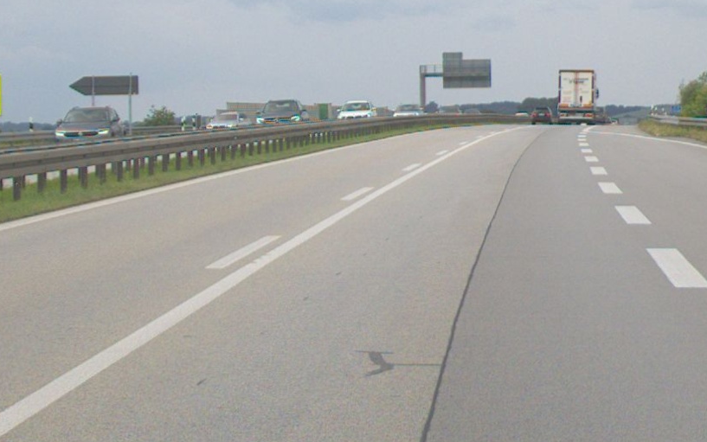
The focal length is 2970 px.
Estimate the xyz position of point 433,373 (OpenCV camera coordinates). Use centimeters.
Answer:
(42, 80, 1572)

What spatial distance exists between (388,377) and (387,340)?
78.7 inches

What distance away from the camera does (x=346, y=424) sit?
532 inches

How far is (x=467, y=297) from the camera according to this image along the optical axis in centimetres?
2130

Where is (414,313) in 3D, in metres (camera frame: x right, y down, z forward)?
(0.42, 0.62, 20.08)

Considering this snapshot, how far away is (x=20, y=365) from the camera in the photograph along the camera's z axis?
16.0m

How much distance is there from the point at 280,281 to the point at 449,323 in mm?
4164

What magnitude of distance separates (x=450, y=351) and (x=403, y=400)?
2650 millimetres

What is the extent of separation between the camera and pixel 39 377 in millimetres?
15272

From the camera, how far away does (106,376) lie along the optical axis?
1540 cm

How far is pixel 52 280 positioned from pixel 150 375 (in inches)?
314

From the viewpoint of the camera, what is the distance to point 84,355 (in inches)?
654

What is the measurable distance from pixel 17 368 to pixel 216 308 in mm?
4258

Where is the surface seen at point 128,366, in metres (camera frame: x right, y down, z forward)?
(-1.20, 0.77, 16.02)

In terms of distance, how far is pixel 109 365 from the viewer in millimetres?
16166

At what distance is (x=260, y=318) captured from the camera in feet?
62.8

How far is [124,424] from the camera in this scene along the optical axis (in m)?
13.3
